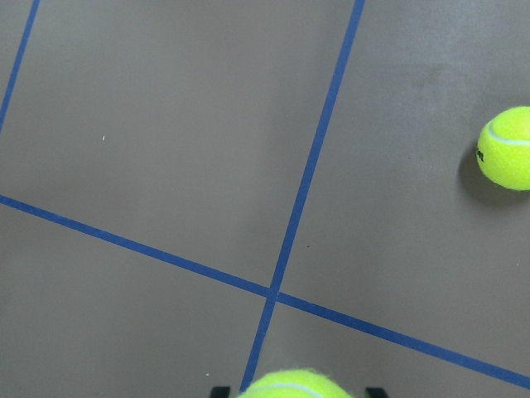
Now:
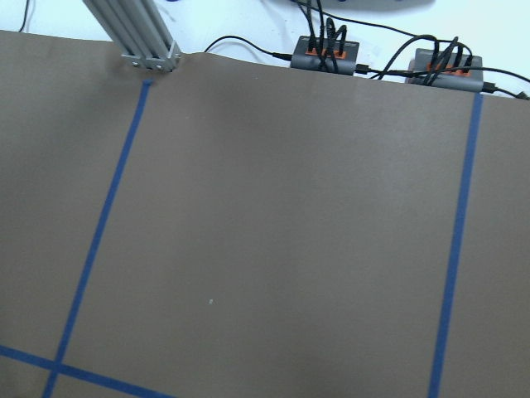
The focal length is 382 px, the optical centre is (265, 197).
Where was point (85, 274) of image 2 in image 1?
[2, 113]
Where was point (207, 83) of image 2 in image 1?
out of view
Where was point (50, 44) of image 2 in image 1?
out of view
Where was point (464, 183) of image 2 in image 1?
[353, 23]
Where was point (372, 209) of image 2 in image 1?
[256, 51]
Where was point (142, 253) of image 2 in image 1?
[47, 95]
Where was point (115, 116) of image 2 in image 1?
out of view
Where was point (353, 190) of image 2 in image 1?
[240, 32]
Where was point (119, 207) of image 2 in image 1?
[31, 53]
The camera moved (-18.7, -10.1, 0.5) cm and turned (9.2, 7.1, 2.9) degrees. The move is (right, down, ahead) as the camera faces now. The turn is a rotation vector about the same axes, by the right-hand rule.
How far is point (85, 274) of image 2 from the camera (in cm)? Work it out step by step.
Match in image 1: (2, 113)
Lens distortion: small
Without the rotation = (2, 113) rotated by (-9.2, -7.1, -2.9) degrees = (-71, 186)
Shift in x = -71 − 85 = -156 px
Pixels from centre = -71 − 265 = -336 px
Depth = (focal length × move right − pixels from centre × move ahead) ÷ shift = (382 × (-18.7) − (-336) × 0.5) ÷ (-156) = (-7143.4 − (-168)) ÷ (-156) = -6975.4 ÷ (-156) = 44.7 cm
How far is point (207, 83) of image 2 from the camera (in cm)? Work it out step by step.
Match in image 1: out of view, so can't triangulate
Depth ≈ 48.4 cm
